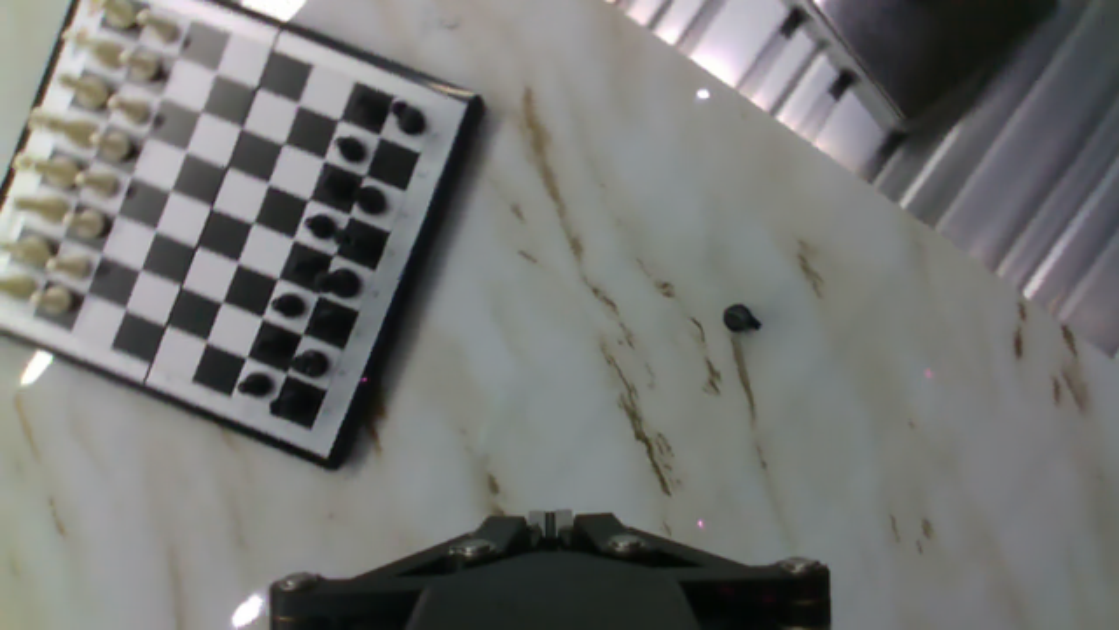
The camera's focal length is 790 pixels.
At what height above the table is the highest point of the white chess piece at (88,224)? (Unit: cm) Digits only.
2.3

